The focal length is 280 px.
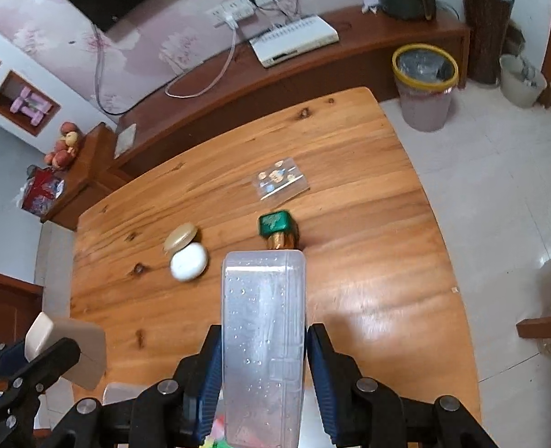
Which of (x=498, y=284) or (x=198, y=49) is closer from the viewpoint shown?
(x=498, y=284)

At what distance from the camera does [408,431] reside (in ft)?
0.184

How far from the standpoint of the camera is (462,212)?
844 mm

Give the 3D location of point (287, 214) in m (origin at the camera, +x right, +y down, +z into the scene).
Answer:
(0.012, -0.010, 0.302)

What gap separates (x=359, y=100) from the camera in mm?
378

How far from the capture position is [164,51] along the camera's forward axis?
41.91 inches

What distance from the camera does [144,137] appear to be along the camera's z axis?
1092 mm

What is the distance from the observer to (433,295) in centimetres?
24.7

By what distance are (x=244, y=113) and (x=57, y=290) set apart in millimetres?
1793

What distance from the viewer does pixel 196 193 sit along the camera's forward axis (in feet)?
1.358

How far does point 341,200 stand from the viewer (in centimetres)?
32.5

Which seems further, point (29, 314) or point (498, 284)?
point (29, 314)

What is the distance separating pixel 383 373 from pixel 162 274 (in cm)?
31.6

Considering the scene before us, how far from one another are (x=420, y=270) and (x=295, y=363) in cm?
21.8

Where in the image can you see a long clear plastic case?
[264, 348]

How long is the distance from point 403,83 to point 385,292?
896 mm

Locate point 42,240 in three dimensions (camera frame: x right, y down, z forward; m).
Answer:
(-2.032, 0.068, 1.826)

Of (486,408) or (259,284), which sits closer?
(259,284)
